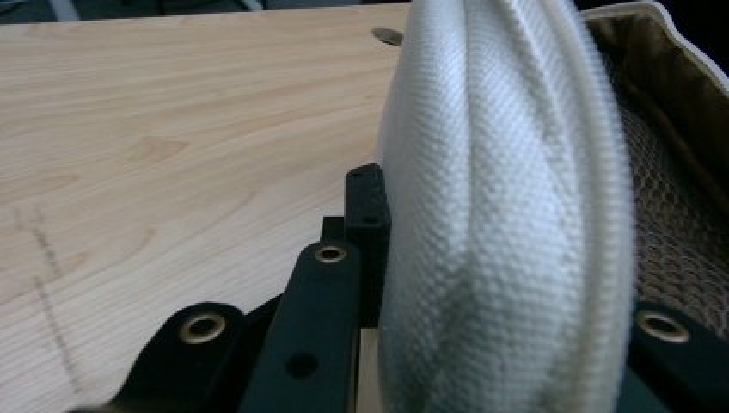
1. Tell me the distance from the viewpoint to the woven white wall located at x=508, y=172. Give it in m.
0.066 metres or so.
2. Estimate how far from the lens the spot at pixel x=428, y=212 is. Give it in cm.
Its depth is about 7.2 centimetres.
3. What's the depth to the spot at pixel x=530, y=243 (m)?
The camera is 0.060 metres from the spot at pixel x=530, y=243.
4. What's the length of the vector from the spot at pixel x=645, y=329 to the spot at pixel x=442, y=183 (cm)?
My estimate is 4.2 centimetres.
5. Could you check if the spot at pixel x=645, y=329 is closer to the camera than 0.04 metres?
no
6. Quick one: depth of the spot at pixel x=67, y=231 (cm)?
That's 19.7 centimetres.
